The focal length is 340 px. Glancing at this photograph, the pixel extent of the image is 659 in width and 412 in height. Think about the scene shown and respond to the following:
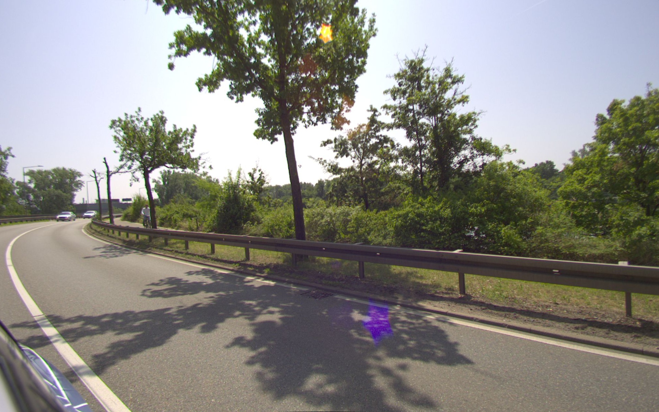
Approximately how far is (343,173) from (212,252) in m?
10.6

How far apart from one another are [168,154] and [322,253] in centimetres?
1250

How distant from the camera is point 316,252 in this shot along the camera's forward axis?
6959 millimetres

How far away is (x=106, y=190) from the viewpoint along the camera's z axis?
25.1 metres

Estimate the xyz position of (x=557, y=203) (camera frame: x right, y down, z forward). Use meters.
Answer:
(5.62, -0.03, 8.26)

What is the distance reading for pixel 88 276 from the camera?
8122mm

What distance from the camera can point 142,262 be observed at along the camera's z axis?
1044cm

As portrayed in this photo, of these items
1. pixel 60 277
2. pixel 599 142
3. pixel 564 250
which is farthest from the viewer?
pixel 599 142

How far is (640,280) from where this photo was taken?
3.83 m

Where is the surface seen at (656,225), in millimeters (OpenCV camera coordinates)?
(7219, 435, 7441)

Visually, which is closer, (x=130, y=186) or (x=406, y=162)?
(x=406, y=162)

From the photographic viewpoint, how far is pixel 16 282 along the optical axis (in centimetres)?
758

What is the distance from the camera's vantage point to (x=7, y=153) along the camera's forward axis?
102 feet

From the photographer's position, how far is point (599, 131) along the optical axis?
10.7m

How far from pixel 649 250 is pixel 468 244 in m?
3.46

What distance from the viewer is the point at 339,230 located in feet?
40.4

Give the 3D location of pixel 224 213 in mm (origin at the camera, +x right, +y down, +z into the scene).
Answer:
(-5058, 427, 17343)

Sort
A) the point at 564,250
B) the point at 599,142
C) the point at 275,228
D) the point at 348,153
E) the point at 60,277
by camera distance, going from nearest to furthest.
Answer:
the point at 564,250, the point at 60,277, the point at 599,142, the point at 275,228, the point at 348,153

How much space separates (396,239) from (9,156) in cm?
3729

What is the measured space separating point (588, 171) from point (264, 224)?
12900 mm

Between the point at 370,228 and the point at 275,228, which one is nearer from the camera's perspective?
the point at 370,228

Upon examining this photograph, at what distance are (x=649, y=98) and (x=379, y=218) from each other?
7551 millimetres

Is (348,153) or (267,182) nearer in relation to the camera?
(348,153)
